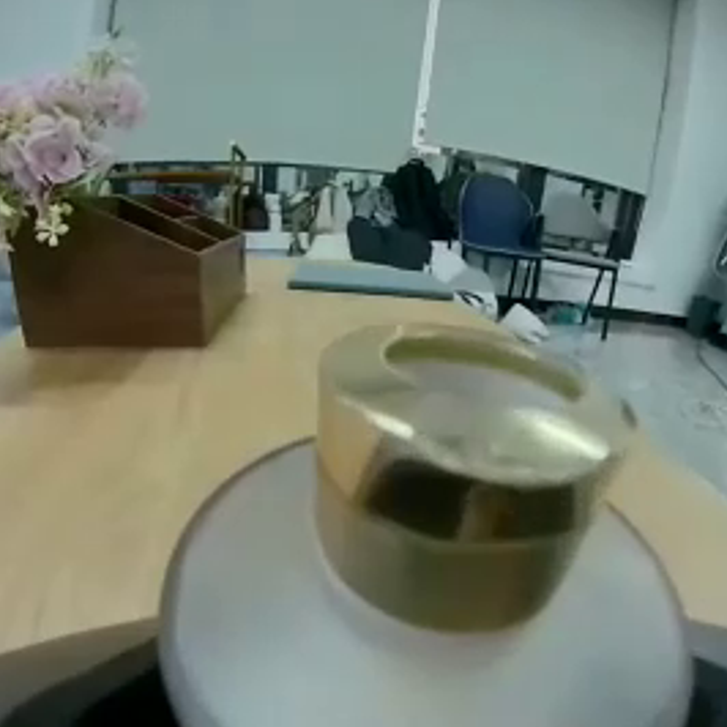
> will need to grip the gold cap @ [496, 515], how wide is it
4.8 centimetres.
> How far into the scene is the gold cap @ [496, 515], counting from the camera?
6.2 centimetres.
